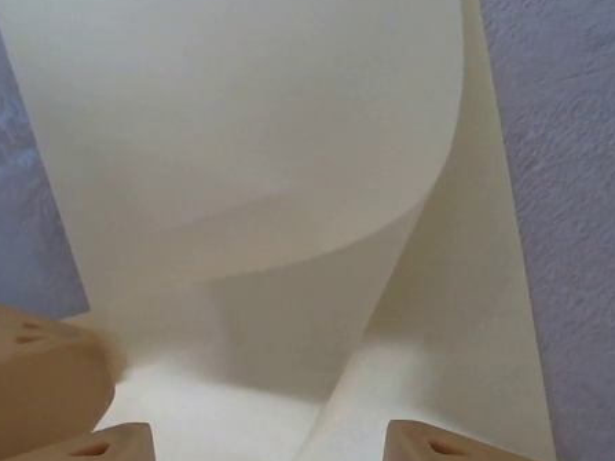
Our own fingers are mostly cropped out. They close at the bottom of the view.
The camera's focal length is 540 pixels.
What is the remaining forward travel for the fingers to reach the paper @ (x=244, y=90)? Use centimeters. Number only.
3.6
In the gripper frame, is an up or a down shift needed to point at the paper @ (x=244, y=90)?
up
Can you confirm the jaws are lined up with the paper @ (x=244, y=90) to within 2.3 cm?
no
